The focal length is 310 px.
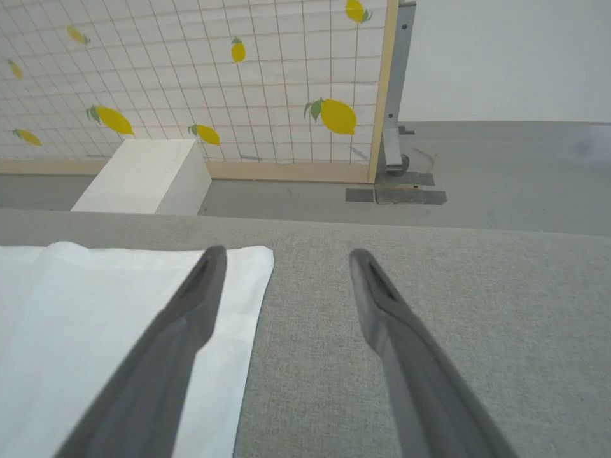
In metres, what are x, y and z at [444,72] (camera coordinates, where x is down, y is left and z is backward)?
(-0.394, -0.348, -0.807)

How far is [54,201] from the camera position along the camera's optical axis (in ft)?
3.06

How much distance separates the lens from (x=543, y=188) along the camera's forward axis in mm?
824

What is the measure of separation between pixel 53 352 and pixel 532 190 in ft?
3.25

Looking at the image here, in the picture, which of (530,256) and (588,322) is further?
(530,256)

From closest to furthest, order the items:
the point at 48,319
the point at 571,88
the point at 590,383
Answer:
the point at 590,383, the point at 48,319, the point at 571,88

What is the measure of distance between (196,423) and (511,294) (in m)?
0.25

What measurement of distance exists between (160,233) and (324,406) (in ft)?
0.77

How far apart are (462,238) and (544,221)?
61.7cm

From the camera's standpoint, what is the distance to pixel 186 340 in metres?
0.07

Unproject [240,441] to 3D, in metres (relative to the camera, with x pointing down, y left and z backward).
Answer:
(0.132, 0.041, -0.190)

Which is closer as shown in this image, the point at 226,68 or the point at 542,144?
the point at 226,68

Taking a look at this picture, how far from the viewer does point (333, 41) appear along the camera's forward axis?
0.61 metres

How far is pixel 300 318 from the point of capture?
0.806 ft

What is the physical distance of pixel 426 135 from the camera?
0.96m

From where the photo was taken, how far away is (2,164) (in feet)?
3.29

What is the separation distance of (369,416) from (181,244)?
0.735 feet

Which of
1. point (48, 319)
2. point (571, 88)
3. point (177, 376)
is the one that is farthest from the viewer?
point (571, 88)

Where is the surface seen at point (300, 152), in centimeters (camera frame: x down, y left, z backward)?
(-20.0, 1.3, -82.0)

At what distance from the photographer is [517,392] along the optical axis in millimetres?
206

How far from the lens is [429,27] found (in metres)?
0.73

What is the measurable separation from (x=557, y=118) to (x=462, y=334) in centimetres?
92.2

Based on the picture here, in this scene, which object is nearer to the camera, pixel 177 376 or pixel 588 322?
pixel 177 376
